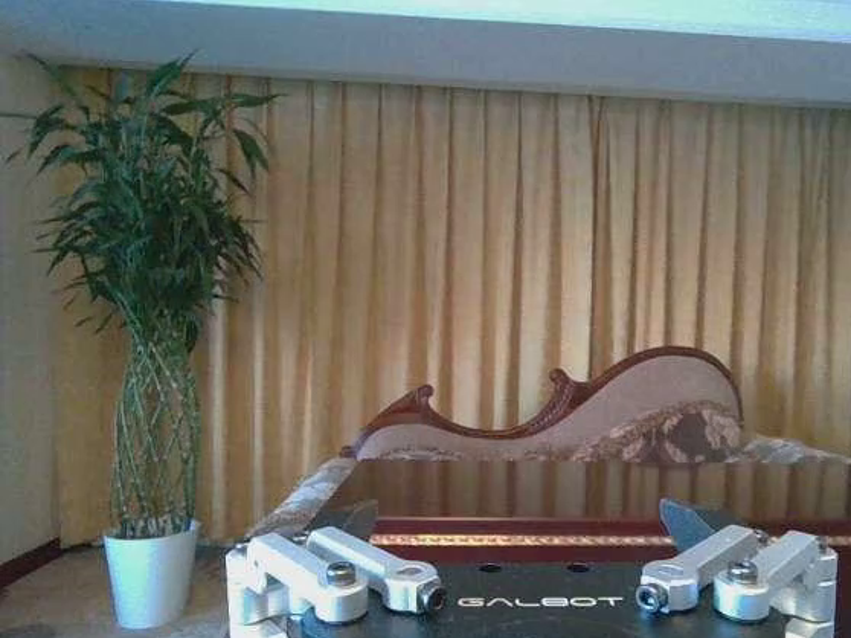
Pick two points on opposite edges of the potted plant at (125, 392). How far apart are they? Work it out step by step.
True span ≈ 184.0 cm
Opposite edges: (111, 578), (151, 72)
Span in the image = √((151 − 111)² + (578 − 72)²) = 508 px
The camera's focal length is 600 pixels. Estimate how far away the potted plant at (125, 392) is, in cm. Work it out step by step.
Depth = focal length × true span ÷ span in the image = 600 × 184.0 ÷ 508 = 217.3 cm
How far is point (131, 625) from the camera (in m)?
2.216
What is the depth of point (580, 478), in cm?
118.5
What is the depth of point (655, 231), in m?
3.147
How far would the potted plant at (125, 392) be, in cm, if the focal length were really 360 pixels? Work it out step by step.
Depth = focal length × true span ÷ span in the image = 360 × 184.0 ÷ 508 = 130.4 cm
